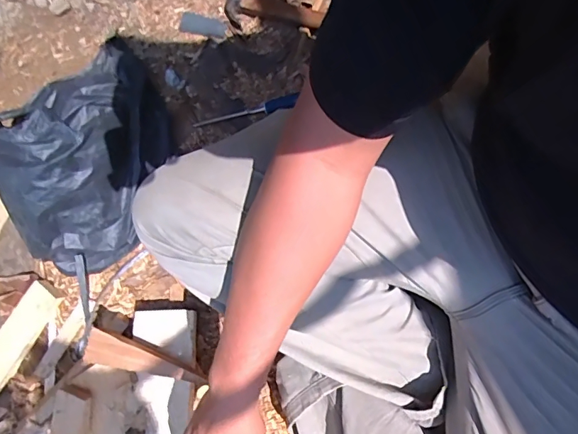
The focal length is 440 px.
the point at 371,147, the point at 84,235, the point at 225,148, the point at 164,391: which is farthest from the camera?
the point at 84,235

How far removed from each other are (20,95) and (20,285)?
326mm

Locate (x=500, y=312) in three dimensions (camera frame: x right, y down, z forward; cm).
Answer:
(20.8, 9.4, 42.9)

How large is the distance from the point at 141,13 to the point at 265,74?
24.5 cm

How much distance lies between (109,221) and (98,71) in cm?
24.3

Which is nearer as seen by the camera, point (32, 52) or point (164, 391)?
point (164, 391)

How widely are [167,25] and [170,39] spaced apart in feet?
0.085

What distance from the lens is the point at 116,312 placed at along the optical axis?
718mm

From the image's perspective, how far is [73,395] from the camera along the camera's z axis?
63.5cm

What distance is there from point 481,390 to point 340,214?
23.7 centimetres

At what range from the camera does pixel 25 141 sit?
2.018 ft

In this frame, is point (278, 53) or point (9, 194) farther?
point (278, 53)

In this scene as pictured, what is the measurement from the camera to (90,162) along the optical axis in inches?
25.19

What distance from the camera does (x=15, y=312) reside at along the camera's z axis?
705mm

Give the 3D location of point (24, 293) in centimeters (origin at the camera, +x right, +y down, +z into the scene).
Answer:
(-42.7, 12.2, 71.8)

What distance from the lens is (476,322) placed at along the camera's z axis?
0.440 meters

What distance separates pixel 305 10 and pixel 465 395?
0.603 metres

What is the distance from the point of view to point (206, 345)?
0.659m

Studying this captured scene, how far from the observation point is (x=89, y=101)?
0.683 metres

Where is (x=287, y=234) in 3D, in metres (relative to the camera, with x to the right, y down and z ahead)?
(-0.001, 0.014, 0.370)

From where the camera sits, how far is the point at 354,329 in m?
0.483

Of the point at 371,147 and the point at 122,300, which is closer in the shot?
the point at 371,147

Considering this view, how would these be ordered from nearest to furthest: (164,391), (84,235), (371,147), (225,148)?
(371,147)
(225,148)
(164,391)
(84,235)
